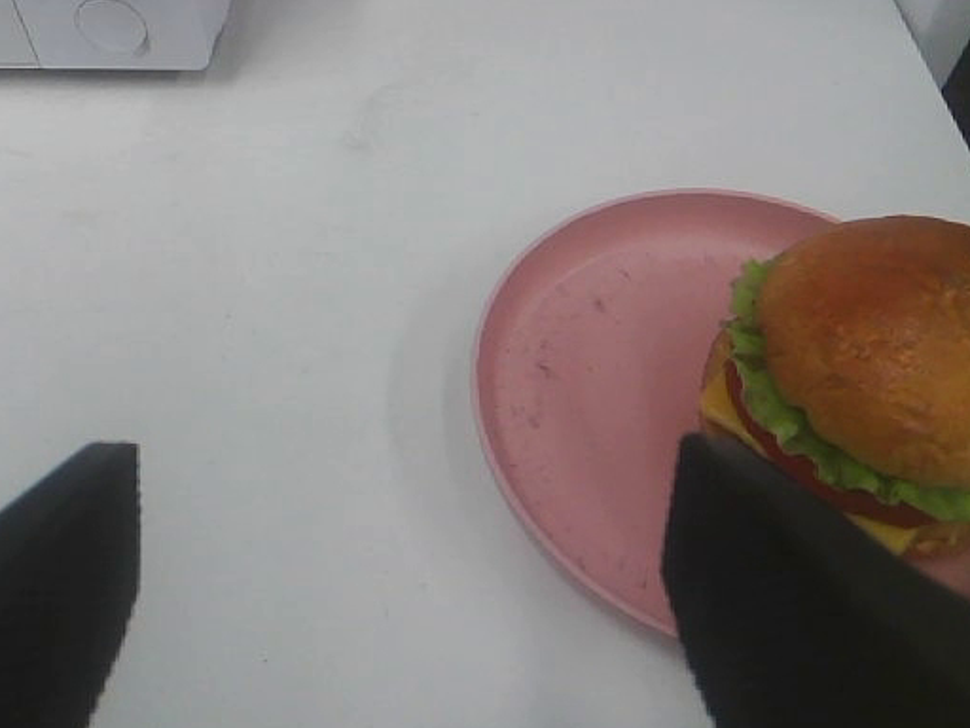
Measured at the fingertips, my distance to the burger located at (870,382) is 8 inches.
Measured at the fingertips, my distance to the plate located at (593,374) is 11 inches.
